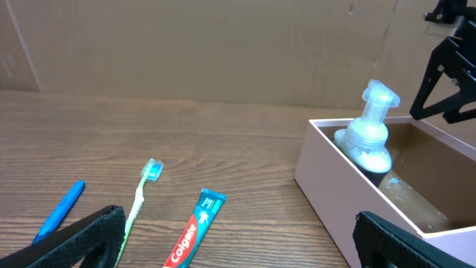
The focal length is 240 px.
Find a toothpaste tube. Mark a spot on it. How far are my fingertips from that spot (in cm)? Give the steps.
Where the fingertips would meet: pixel (236, 220), depth ~ 9.5 cm
Toothpaste tube: pixel (212, 199), depth ~ 31.5 cm
Ahead = object depth - fingertip depth = 31.5 - 9.5 = 22.0 cm
Right of the fingertips ~ -3.4 cm
Down from the fingertips ~ 5.1 cm
Straight-line distance = sqrt(ahead**2 + right**2 + down**2) = sqrt(22.0**2 + (-3.4)**2 + 5.1**2) = 22.8 cm
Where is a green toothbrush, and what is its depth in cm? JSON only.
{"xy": [151, 172], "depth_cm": 35.2}
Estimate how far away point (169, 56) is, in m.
0.553
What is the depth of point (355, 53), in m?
0.567
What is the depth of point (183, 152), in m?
0.416
